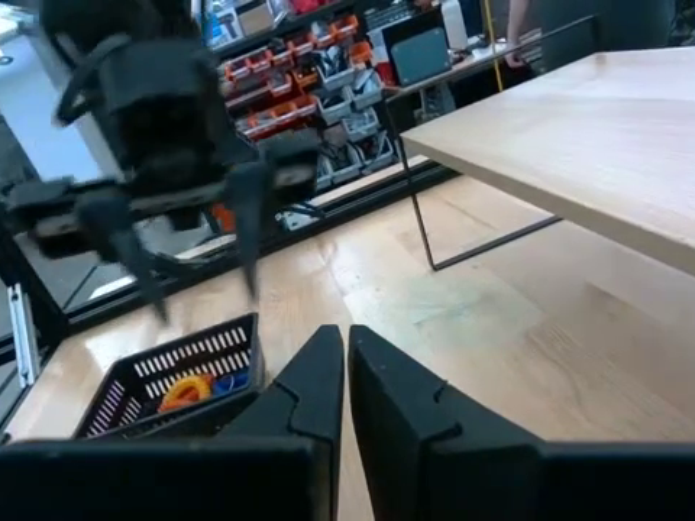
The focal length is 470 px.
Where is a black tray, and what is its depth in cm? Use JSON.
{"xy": [217, 352], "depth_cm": 44.5}
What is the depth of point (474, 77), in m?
2.306
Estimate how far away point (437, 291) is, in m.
0.455
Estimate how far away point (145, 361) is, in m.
0.450
